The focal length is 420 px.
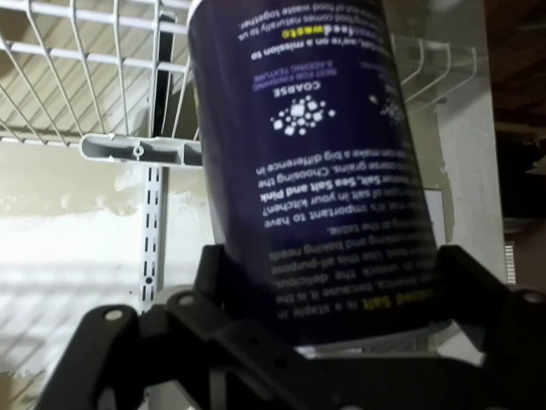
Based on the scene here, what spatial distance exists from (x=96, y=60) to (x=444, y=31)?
64.6 centimetres

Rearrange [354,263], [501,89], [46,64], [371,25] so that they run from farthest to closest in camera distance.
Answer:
[501,89]
[46,64]
[371,25]
[354,263]

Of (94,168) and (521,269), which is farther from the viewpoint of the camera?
(521,269)

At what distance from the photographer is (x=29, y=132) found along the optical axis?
53.7cm

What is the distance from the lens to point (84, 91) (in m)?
0.566

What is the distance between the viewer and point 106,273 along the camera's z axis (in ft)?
1.755

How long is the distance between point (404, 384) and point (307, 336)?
3.2 cm

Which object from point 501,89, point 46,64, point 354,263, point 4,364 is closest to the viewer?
point 354,263

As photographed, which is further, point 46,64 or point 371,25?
point 46,64

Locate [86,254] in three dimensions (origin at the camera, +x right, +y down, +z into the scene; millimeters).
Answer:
(-242, 64, 531)

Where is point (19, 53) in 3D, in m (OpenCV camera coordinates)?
(-0.341, -0.203, 0.548)

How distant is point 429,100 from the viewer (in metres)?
0.733

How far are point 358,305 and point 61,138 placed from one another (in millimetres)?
497

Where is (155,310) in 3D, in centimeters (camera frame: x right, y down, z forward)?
(-3.4, 3.0, 11.9)

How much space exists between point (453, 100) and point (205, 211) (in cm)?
48.2

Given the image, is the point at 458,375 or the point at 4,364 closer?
the point at 458,375

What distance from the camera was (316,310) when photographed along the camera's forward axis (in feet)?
0.378

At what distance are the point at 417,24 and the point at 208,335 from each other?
2.506ft

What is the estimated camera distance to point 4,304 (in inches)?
19.48

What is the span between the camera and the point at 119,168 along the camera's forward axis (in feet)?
1.833

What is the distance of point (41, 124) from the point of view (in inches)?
21.48

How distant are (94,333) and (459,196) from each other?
71.8cm

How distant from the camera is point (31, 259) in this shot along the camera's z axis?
0.511m
